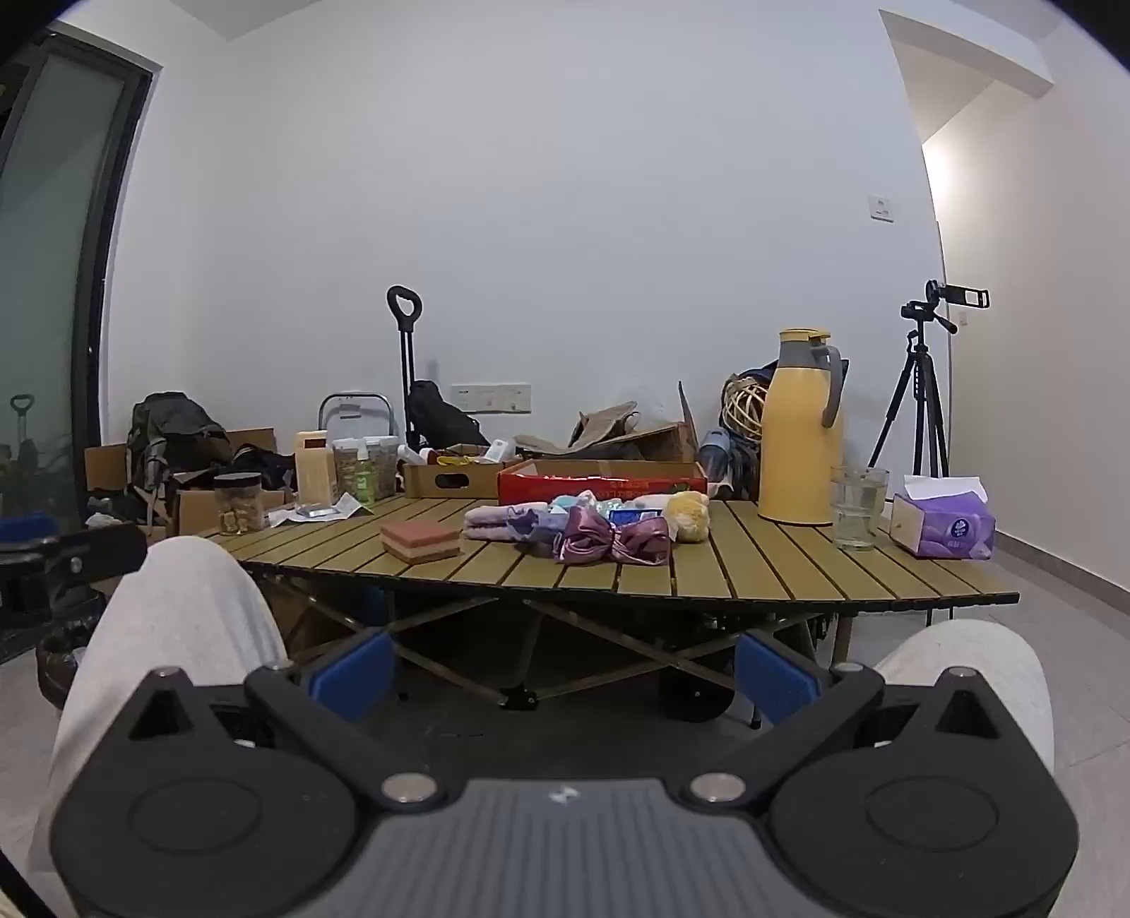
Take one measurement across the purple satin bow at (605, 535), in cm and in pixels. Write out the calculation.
Real size ≈ 12.3 cm
Edges: (561, 534), (670, 537)
Size in the image = sqrt((670 - 561)^2 + (537 - 534)^2) = 109 px
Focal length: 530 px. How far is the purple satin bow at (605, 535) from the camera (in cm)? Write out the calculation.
Distance from the camera = focal length * real size / size in the image = 530 * 12.3 / 109 = 59.8 cm
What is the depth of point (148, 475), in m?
1.267
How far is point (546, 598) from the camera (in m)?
0.520
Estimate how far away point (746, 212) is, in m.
1.372
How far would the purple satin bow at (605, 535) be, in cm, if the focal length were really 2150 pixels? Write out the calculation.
Distance from the camera = focal length * real size / size in the image = 2150 * 12.3 / 109 = 242.6 cm
